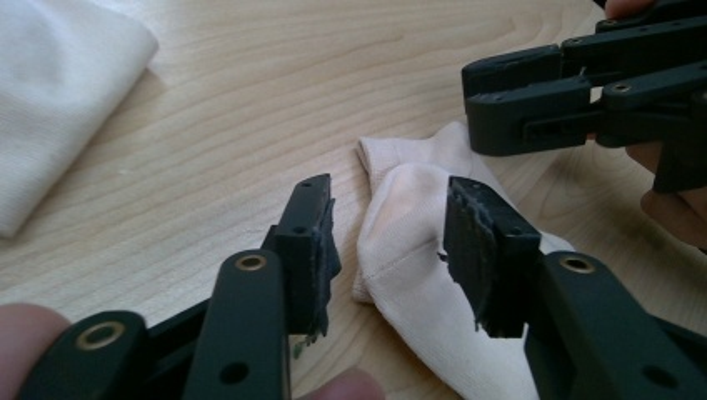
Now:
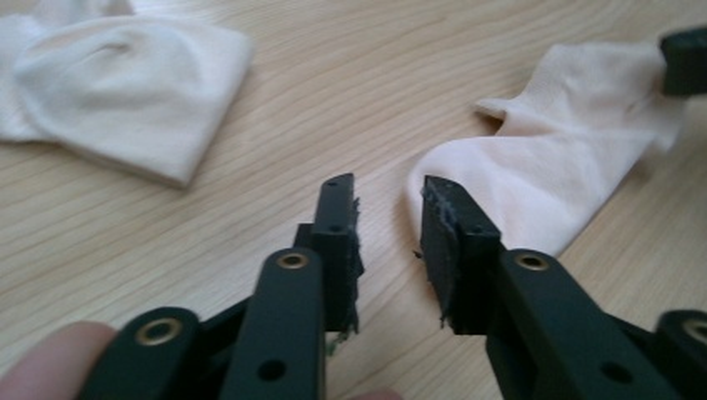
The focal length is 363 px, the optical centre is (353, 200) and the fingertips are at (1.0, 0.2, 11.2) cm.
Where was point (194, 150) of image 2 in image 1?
[32, 184]
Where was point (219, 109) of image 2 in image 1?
[85, 124]
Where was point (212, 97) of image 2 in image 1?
[75, 107]
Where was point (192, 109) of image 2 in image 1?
[36, 123]
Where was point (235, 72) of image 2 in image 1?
[121, 73]
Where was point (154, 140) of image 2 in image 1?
out of view
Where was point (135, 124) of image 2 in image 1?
out of view
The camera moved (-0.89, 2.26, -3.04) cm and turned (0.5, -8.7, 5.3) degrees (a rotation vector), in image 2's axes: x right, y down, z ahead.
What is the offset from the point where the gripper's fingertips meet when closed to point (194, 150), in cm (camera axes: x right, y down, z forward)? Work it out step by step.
In image 1: (32, 184)
Lens distortion: small
With the camera's turn undone = (32, 184) rotated by (-0.5, 8.7, -5.3) degrees = (119, 213)
Parallax in x = 119 - 194 = -75 px
Pixels from centre = 119 - 353 = -234 px
Depth = (focal length * move right - pixels from centre * move ahead) / parallax = (363 * (-0.89) - (-234) * (-3.04)) / (-75) = (-323.07 - 711.36) / (-75) = -1034.43 / (-75) = 13.8 cm
Right of the camera = (x - centre x) * depth / focal length = (194 - 353) * 13.8 / 363 = -6.0 cm
Down from the camera = (y - centre y) * depth / focal length = (150 - 200) * 13.8 / 363 = -1.9 cm
From the fingertips = (right, down, depth) - fingertips = (-6.0, -1.9, 13.8) - (1.0, 0.2, 11.2) = (-7.0, -2.1, 2.6) cm
Would closing now pinch that exact spot? no
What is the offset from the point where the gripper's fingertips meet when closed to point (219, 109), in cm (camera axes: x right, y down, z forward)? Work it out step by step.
In image 1: (85, 124)
Lens distortion: small
With the camera's turn undone = (85, 124) rotated by (-0.5, 8.7, -5.3) degrees = (157, 154)
Parallax in x = 157 - 219 = -62 px
Pixels from centre = 157 - 353 = -196 px
Depth = (focal length * move right - pixels from centre * move ahead) / parallax = (363 * (-0.89) - (-196) * (-3.04)) / (-62) = (-323.07 - 595.84) / (-62) = -918.91 / (-62) = 14.8 cm
Right of the camera = (x - centre x) * depth / focal length = (219 - 353) * 14.8 / 363 = -5.5 cm
Down from the camera = (y - centre y) * depth / focal length = (109 - 200) * 14.8 / 363 = -3.7 cm
From the fingertips = (right, down, depth) - fingertips = (-5.5, -3.7, 14.8) - (1.0, 0.2, 11.2) = (-6.5, -3.9, 3.6) cm
Would closing now pinch that exact spot? no
